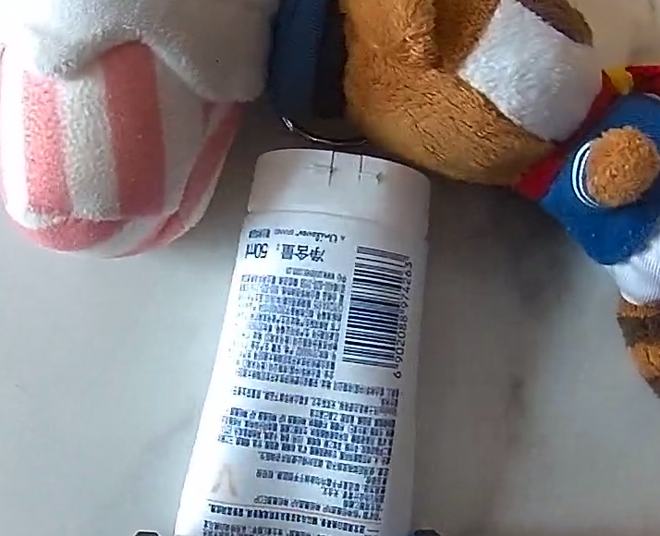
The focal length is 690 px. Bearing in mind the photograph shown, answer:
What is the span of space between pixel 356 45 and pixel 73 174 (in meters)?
0.059

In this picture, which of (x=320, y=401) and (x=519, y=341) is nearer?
(x=320, y=401)

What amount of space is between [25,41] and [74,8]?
0.48 inches

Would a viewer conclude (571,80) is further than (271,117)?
No

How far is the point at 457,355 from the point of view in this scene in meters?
0.161

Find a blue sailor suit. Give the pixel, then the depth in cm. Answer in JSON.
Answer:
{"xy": [637, 209], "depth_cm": 13.3}

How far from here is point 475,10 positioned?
12.4cm

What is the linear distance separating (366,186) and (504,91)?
3.8 centimetres

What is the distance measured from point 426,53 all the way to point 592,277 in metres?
0.080

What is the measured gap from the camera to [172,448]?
151mm

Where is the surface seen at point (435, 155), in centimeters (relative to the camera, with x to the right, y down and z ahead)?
(2.1, -2.3, 13.6)

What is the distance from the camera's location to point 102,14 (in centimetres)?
11.4

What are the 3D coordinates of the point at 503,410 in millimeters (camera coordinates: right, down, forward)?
(41, 33, 158)

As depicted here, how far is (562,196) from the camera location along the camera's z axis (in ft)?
0.457

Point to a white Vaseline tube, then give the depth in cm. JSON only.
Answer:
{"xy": [316, 357], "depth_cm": 13.2}

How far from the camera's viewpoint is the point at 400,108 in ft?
0.430

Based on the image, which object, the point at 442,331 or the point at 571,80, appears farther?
the point at 442,331

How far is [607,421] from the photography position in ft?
0.522

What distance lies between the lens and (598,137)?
0.129 metres
